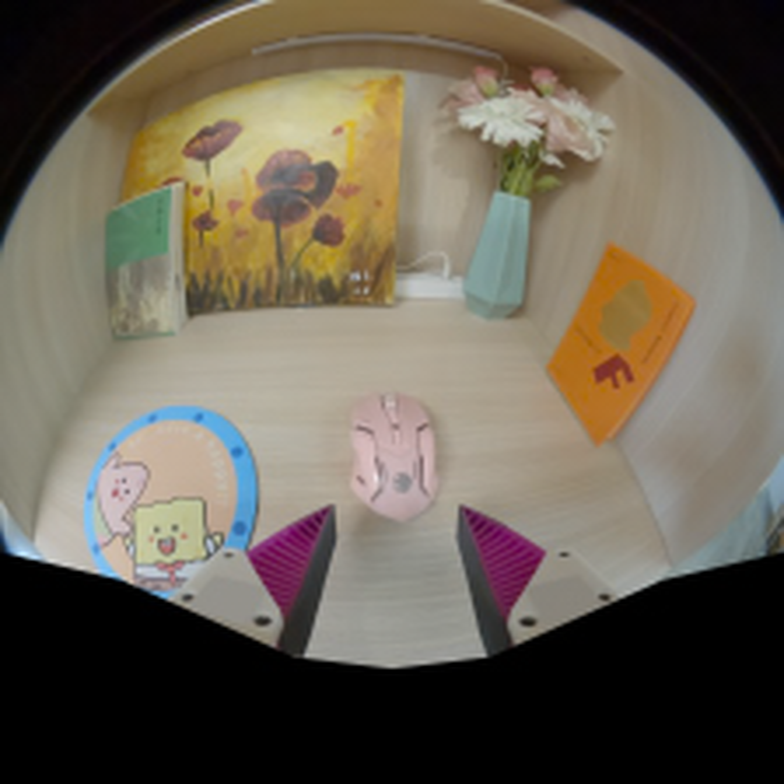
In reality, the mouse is 2 inches wide.
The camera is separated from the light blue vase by 16 inches.
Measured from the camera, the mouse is 9 inches away.
